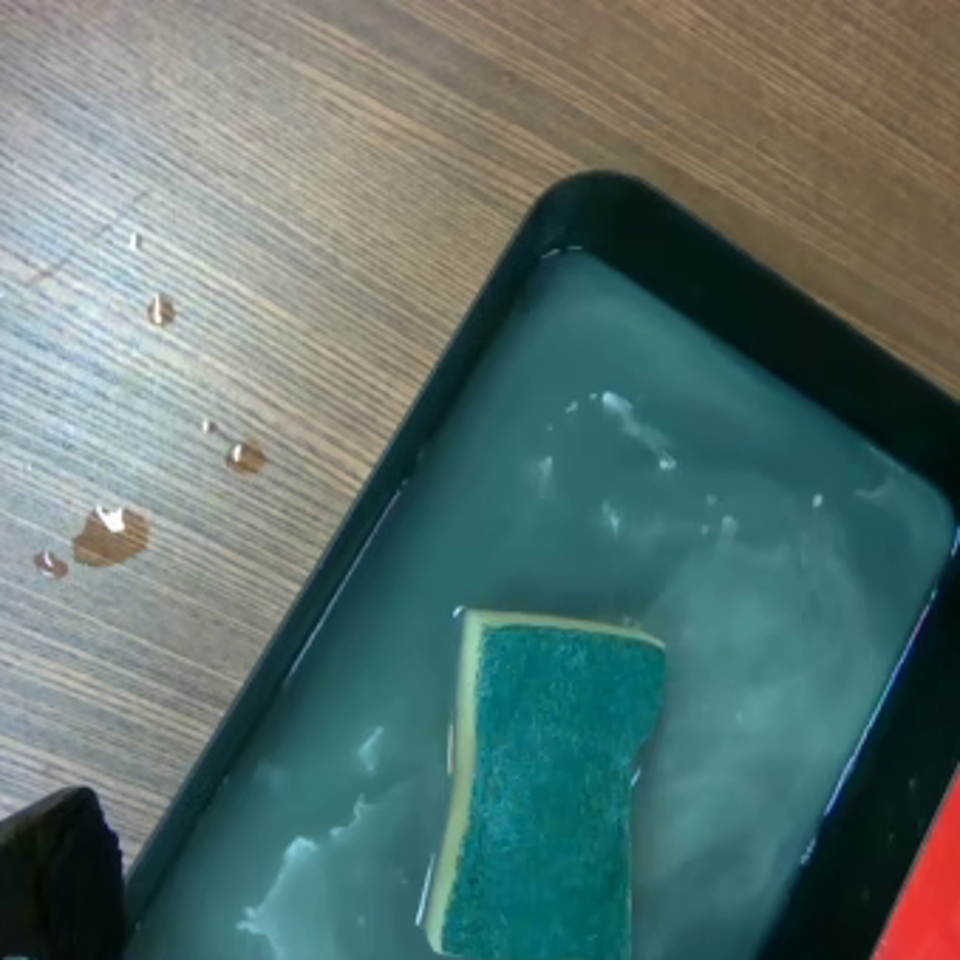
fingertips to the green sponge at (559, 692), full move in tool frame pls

0.4 cm left, then 8.1 cm down, then 13.1 cm forward

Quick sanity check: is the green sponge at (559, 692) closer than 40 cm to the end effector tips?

yes

